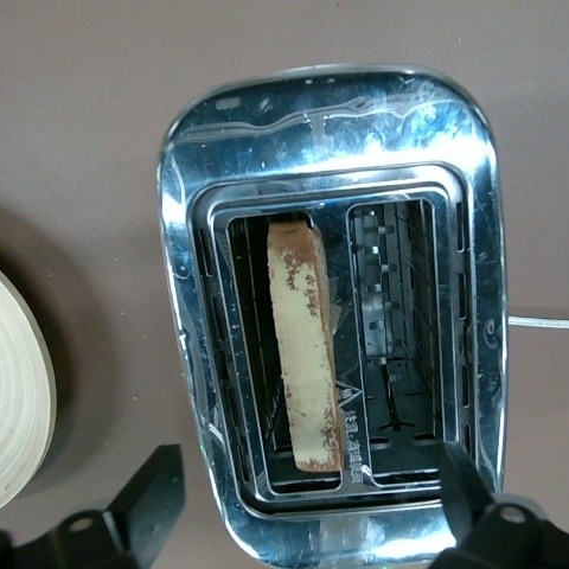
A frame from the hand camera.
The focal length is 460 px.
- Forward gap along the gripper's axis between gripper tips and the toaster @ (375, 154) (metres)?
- About 0.037 m.
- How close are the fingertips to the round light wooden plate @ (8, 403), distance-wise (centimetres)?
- Around 35.5 cm to the round light wooden plate @ (8, 403).
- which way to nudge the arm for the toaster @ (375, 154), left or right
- Right, no doubt.
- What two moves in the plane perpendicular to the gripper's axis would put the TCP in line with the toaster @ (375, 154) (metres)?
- Aligning the claw with the toaster @ (375, 154) in gripper coordinates takes 0.025 m to the right and 0.110 m up.
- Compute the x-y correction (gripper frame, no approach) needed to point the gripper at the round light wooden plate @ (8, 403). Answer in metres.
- The alignment correction needed for the round light wooden plate @ (8, 403) in the gripper's frame is 0.271 m to the left and 0.066 m down.
